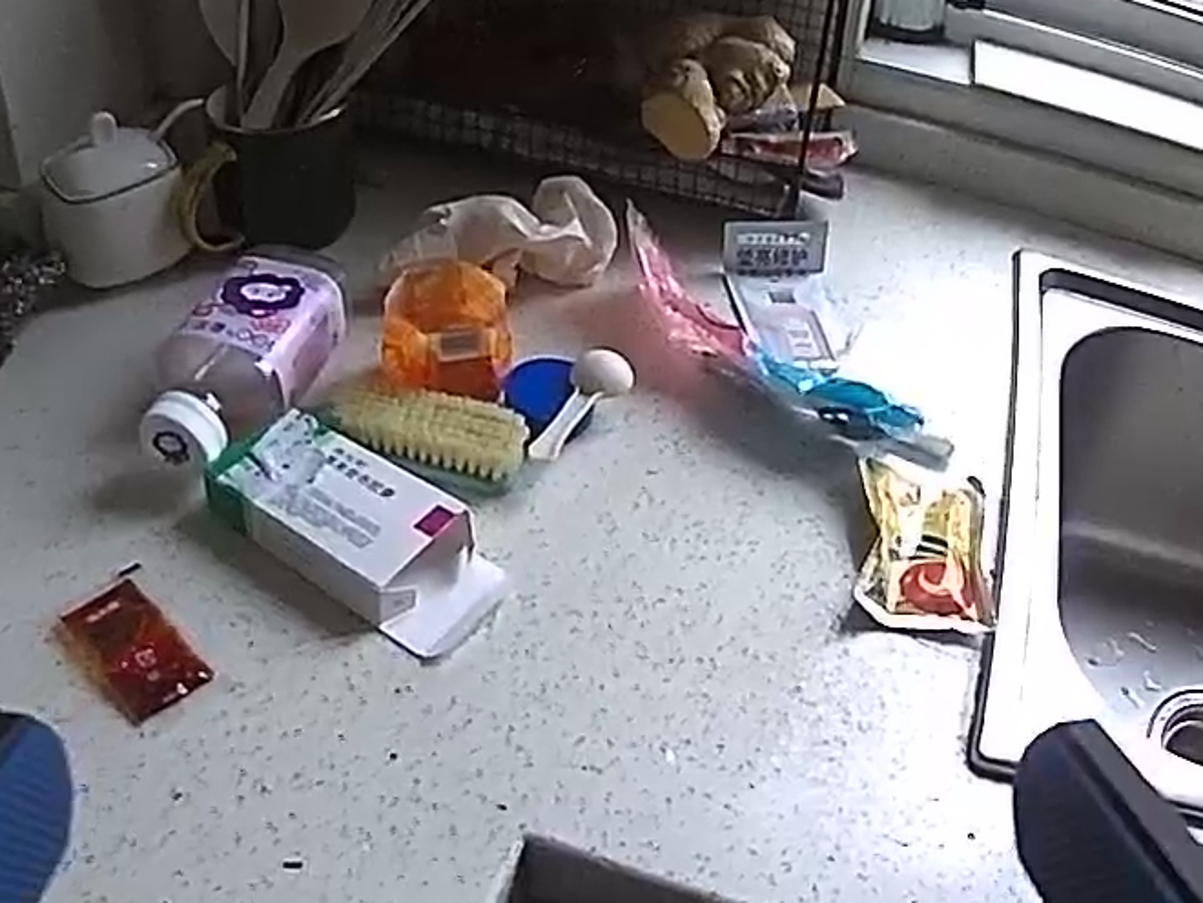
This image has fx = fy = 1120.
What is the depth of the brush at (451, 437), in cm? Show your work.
Actual size ≈ 8.9 cm
Edges: (344, 386), (520, 470)
Size in pixels = √((520 - 344)² + (470 - 386)²) = 195 px
Depth = focal length · actual size / size in pixels = 1120 · 8.9 / 195 = 51.1 cm
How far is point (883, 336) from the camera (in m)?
0.580
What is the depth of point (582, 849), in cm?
35.9
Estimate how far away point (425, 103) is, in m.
0.680
